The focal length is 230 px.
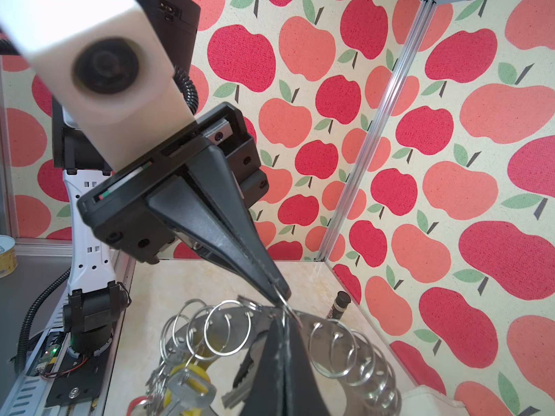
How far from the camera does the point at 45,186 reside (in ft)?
2.029

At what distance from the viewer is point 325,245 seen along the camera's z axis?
3.446ft

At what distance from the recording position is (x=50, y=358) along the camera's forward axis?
442 millimetres

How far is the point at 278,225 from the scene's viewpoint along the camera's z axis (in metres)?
0.923

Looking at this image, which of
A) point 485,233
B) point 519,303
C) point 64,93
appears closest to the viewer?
point 64,93

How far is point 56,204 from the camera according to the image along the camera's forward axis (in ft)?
2.116

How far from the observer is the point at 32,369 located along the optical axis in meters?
0.425

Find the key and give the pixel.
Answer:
[249, 363]

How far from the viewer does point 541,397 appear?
0.466 meters

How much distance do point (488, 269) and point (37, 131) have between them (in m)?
1.122

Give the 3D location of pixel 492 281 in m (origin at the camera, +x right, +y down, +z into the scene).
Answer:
(0.511, 0.163, 0.546)

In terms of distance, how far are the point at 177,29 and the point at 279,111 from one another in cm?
59.8

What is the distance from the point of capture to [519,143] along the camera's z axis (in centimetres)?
52.5

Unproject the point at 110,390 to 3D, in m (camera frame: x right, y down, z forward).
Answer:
(-0.296, 0.302, 0.434)

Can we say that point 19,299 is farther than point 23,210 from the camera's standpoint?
No

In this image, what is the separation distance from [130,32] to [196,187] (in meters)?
0.071

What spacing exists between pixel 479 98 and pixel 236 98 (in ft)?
2.172

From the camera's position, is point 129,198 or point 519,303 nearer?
point 129,198
